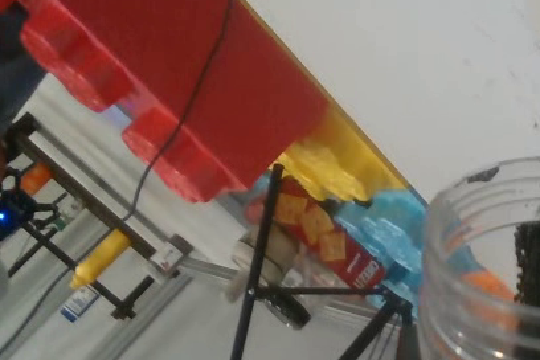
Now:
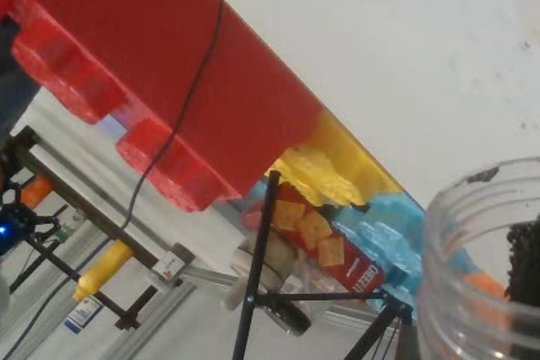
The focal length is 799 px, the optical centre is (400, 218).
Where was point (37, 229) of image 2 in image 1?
[36, 216]
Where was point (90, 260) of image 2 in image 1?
[88, 248]
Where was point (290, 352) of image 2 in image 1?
[289, 346]
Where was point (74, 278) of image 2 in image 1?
[71, 266]
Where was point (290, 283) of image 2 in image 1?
[291, 277]
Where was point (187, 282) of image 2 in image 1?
[184, 274]
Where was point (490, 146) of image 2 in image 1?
[500, 144]
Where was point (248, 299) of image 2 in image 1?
[249, 292]
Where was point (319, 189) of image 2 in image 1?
[323, 184]
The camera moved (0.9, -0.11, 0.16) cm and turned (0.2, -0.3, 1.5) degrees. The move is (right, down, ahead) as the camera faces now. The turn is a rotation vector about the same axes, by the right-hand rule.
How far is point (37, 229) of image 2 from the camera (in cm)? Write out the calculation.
Match in image 1: (36, 216)
Lens distortion: small
Corrected for the turn = (36, 216) rotated by (-0.2, 0.3, -1.5) degrees = (41, 228)
Parallax in x = 41 - 37 = 4 px, too small to triangulate
Estimated depth ~ 186.0 cm
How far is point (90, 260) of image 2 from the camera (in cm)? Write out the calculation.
Match in image 1: (88, 248)
Lens distortion: small
Corrected for the turn = (88, 248) rotated by (-0.2, 0.3, -1.5) degrees = (94, 259)
Parallax in x = 94 - 90 = 4 px, too small to triangulate
Estimated depth ~ 223.4 cm
